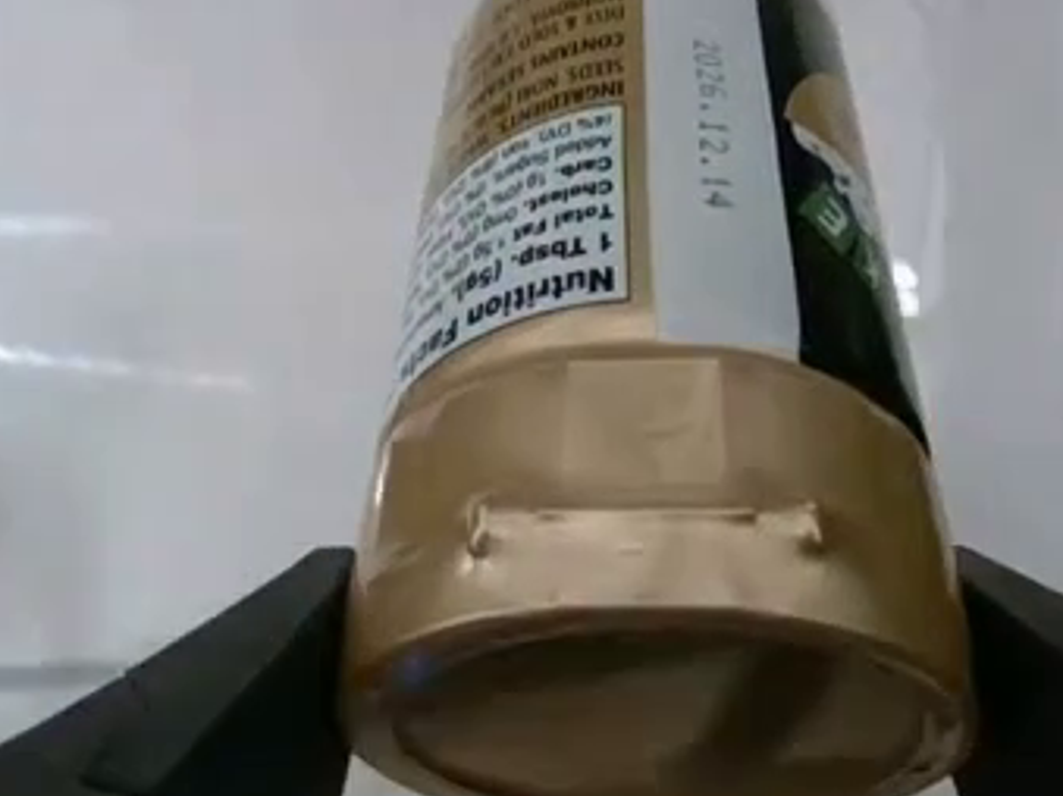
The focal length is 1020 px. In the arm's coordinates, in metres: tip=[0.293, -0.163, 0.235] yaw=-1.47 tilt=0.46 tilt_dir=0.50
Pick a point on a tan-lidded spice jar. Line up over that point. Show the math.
Tan-lidded spice jar: at (644, 311)
Going straight down, the gripper lands at: (645, 592)
Error right in the picture ≈ 0.003 m
Error up in the picture ≈ 0.026 m
Picture right, in the arm's axes = (cos(yaw), sin(yaw)) = (cos(-1.47), sin(-1.47)) = (0.101, -0.995)
Picture up, in the arm's axes = (-sin(yaw), cos(yaw)) = (0.995, 0.101)
Move = error right * picture right + error up * picture up = 0.003 * (0.101, -0.995) + 0.026 * (0.995, 0.101) = (0.026, 0.000) m
New position = tip + move = (0.293, -0.163) + (0.026, 0.000) = (0.319, -0.163) m
Length of the move = sqrt(0.026^2 + 0.000^2) = 0.026 m
Lined up already (within 0.02 m)? 0.026 >= 0.02, so no
